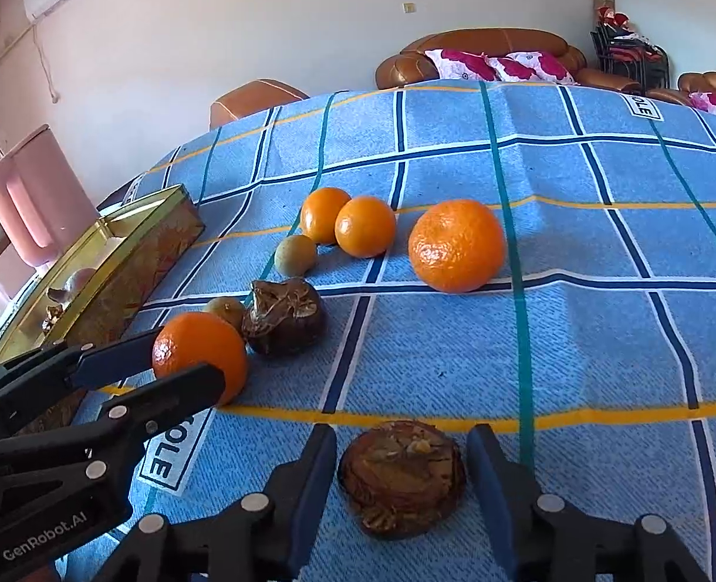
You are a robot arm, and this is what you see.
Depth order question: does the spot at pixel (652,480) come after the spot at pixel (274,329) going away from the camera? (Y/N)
N
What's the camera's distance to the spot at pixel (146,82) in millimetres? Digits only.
1779
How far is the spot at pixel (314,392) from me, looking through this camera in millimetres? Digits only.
153
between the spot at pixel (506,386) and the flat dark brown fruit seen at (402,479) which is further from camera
spot at pixel (506,386)
